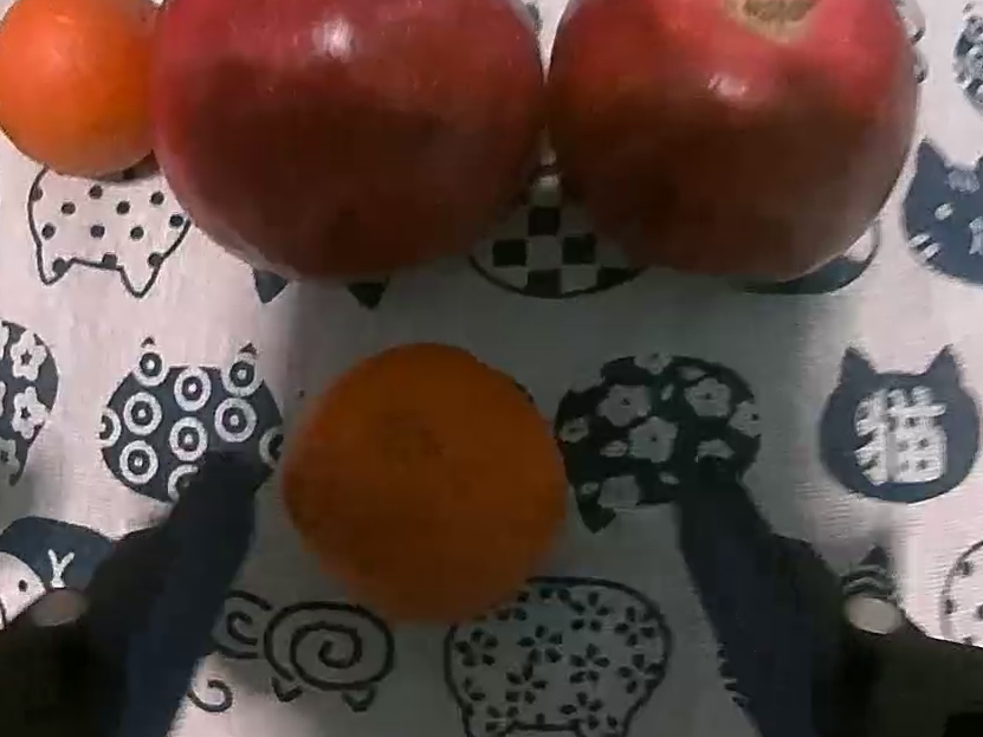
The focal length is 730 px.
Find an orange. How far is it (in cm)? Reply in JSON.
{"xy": [420, 479], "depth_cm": 10.2}
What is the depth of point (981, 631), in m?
0.111
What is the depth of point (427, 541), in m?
0.102
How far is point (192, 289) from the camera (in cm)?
15.0
